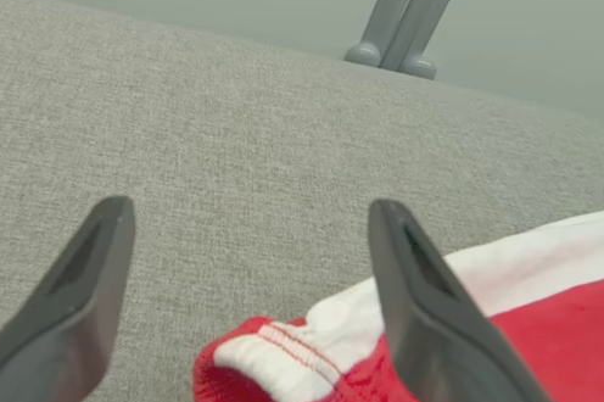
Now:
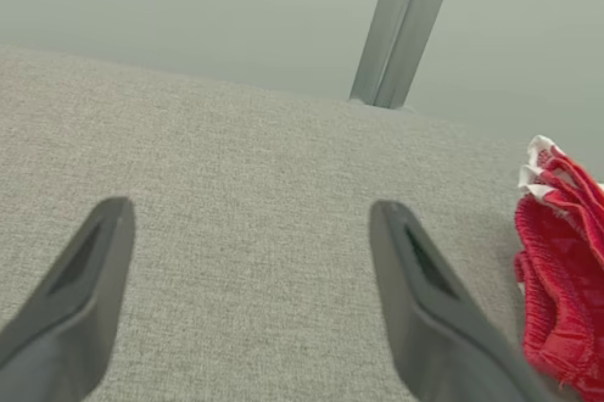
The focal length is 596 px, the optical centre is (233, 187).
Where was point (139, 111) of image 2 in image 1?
[102, 95]
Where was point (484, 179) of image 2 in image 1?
[571, 209]
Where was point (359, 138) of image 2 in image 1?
[406, 140]
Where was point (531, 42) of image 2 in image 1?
out of view
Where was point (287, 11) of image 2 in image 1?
out of view
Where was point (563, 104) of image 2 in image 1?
out of view
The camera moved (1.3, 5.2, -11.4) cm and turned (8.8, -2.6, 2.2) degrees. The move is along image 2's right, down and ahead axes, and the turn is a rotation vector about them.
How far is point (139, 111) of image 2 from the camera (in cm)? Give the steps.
In image 1: (102, 95)
Lens distortion: small
With the camera's turn undone = (102, 95) rotated by (-8.8, 2.6, -2.2) degrees = (130, 192)
Parallax in y = 192 - 111 = 81 px
Pixels from centre = 192 - 187 = 5 px
Depth = (focal length × move down - pixels from centre × move ahead) / parallax = (596 × 5.2 - 5 × (-11.4)) / 81 = (3099.2 - (-57)) / 81 = 3156.2 / 81 = 39.0 cm
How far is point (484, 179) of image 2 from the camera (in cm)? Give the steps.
In image 1: (571, 209)
Lens distortion: small
With the camera's turn undone = (571, 209) rotated by (-8.8, 2.6, -2.2) degrees = (616, 290)
Parallax in x = 616 - 484 = 132 px
Pixels from centre = 616 - 233 = 383 px
Depth = (focal length × move right - pixels from centre × move ahead) / parallax = (596 × 1.3 - 383 × (-11.4)) / 132 = (774.8 - (-4366.2)) / 132 = 5141 / 132 = 38.9 cm
